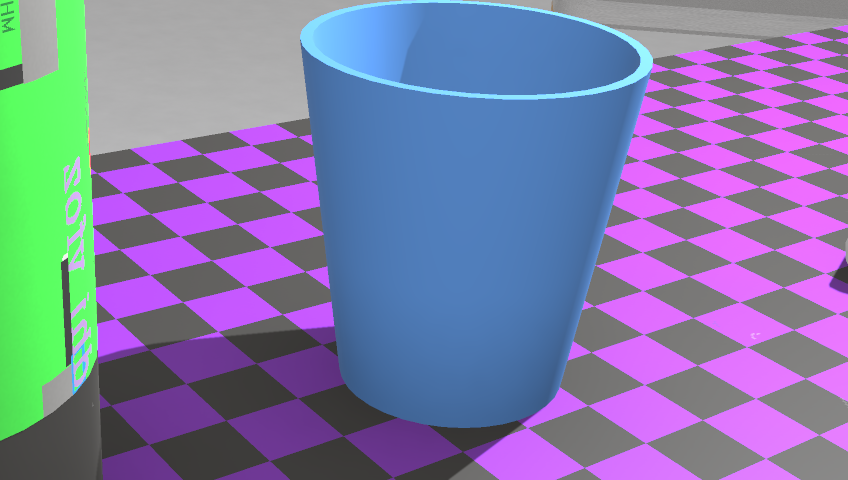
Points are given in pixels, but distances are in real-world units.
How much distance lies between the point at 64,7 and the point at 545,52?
0.521 ft

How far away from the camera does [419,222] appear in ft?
1.016

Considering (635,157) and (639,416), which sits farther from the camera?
(635,157)

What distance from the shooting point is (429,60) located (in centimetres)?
36.9

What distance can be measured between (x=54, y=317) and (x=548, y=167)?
11.4 cm

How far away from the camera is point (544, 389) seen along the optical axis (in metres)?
0.346

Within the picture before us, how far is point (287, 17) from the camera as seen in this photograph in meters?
3.094

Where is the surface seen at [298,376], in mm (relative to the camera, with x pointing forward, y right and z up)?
(358, -33, -36)

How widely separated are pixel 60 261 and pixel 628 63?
155 mm

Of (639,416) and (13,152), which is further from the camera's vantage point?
(639,416)

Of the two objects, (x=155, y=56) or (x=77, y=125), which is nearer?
(x=77, y=125)

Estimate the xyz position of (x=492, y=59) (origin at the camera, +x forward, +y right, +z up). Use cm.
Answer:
(37.0, 1.9, 5.0)

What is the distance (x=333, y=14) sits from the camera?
347mm

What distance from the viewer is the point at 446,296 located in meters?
0.319

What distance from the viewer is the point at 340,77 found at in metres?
0.304

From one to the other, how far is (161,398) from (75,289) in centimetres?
8.9

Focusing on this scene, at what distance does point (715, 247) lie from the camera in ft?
1.492
